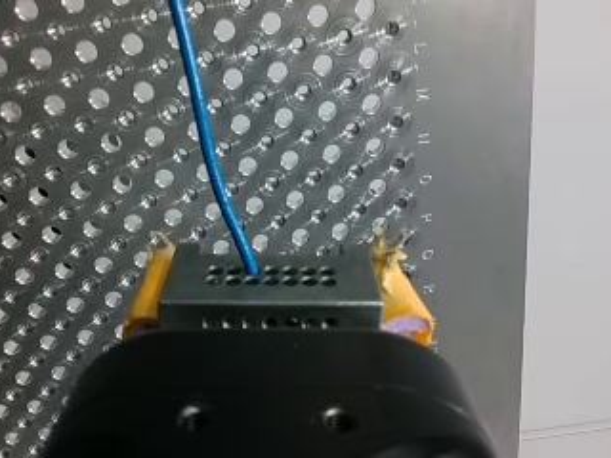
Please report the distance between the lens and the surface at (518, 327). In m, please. Approx. 0.350 metres.
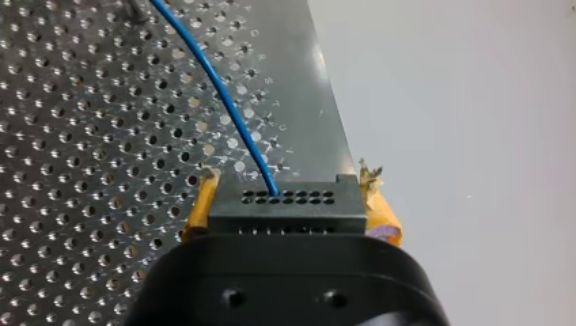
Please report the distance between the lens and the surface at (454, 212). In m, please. Approx. 0.385 metres.
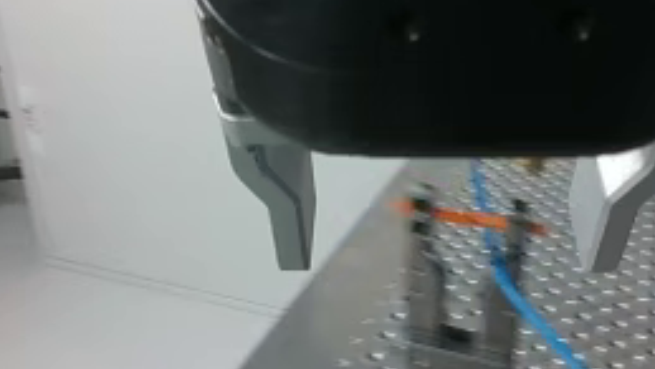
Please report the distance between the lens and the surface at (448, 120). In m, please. Approx. 0.088 metres.
